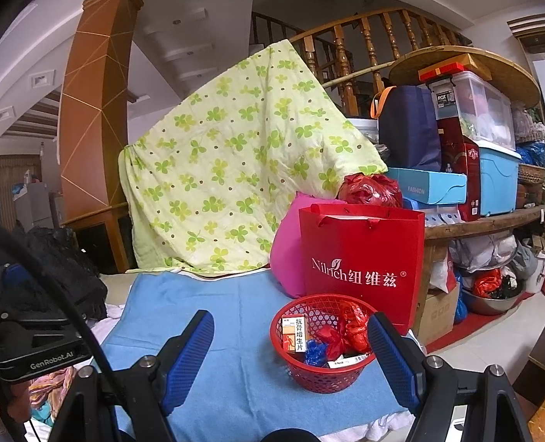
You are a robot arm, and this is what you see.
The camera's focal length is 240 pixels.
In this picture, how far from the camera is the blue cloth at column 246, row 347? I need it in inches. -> 22.8 in, roughly.
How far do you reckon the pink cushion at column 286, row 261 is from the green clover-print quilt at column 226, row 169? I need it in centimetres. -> Approximately 74.7 cm.
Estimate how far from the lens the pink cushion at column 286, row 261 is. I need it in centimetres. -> It's about 83.7 cm away.
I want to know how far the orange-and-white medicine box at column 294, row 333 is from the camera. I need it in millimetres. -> Around 449 mm.
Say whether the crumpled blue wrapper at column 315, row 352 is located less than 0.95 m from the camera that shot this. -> yes
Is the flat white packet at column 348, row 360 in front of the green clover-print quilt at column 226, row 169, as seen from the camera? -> yes
